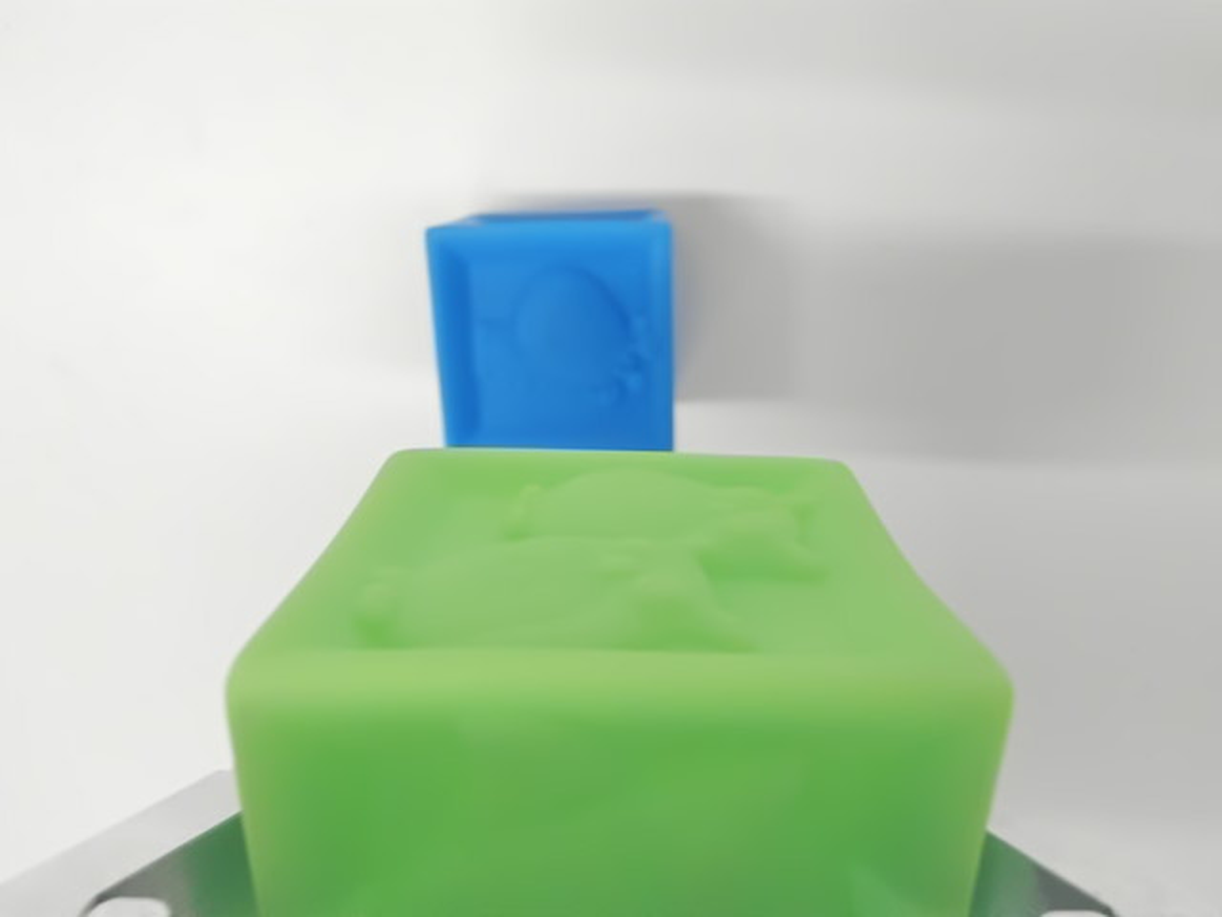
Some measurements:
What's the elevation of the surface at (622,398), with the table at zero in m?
0.048
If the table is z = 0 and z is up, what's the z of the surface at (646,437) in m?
0.048
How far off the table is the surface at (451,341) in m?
0.049
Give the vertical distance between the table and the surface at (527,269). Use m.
0.049
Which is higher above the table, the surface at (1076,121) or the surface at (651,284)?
surface at (651,284)
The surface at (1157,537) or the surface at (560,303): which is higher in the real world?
surface at (560,303)
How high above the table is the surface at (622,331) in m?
0.049
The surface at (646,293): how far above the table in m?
0.049
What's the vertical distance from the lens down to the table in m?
0.268
